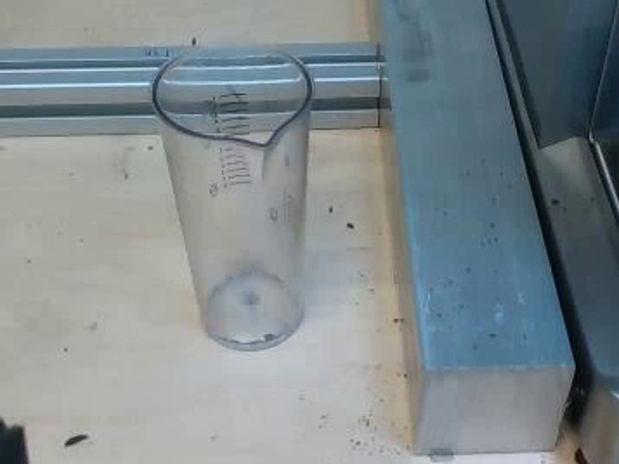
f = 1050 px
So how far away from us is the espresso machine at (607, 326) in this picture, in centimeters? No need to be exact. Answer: approx. 34 cm
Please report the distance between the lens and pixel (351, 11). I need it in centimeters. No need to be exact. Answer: approx. 57 cm
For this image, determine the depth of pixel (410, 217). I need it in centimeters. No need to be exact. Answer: approx. 38 cm
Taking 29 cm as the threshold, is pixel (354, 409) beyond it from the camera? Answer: yes
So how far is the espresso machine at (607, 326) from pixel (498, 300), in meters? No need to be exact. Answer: approx. 0.04 m
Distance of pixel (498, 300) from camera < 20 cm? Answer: no
